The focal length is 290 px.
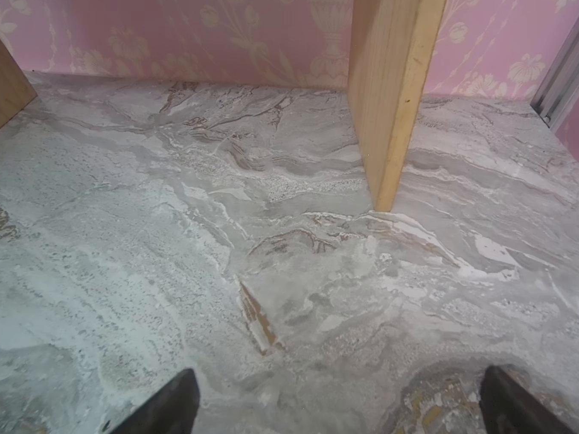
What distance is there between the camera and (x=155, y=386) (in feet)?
0.571

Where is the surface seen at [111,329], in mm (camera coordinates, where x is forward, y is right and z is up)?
(199, -107, -65)

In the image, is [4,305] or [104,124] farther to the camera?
[104,124]

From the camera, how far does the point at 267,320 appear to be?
192 millimetres

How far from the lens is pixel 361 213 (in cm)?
24.4

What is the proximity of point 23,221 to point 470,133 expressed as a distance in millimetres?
432

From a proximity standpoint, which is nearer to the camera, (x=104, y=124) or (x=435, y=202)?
(x=435, y=202)

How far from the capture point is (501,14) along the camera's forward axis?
0.320 m

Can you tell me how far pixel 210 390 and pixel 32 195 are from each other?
231 millimetres

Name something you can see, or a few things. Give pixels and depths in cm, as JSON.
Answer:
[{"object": "wooden two-tier shelf", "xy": [391, 102], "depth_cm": 18.4}]

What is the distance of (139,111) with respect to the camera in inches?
14.47

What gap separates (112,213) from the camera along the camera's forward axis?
0.264 metres

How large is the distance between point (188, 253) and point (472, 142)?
311 millimetres

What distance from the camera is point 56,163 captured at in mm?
310

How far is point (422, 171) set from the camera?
0.272 m

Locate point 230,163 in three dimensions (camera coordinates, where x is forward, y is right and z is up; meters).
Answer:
(0.298, -0.055, 0.050)

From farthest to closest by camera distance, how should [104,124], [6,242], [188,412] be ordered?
[104,124] > [6,242] > [188,412]

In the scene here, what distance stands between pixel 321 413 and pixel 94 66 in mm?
503
